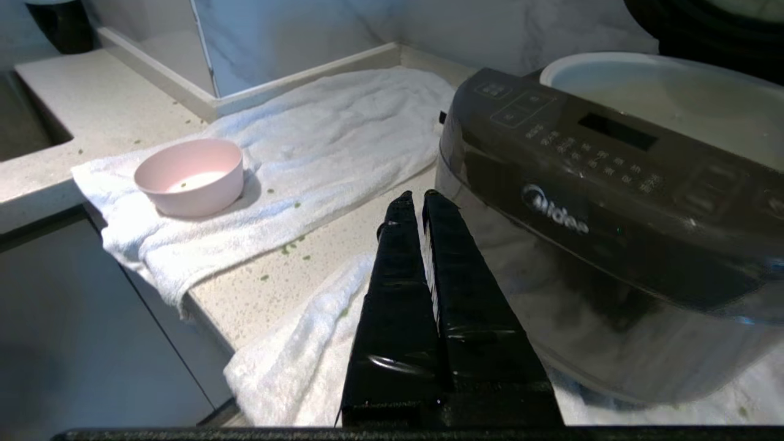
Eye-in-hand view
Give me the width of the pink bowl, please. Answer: 11.9 cm
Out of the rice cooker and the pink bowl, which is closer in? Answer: the rice cooker
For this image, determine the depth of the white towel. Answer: 59.7 cm
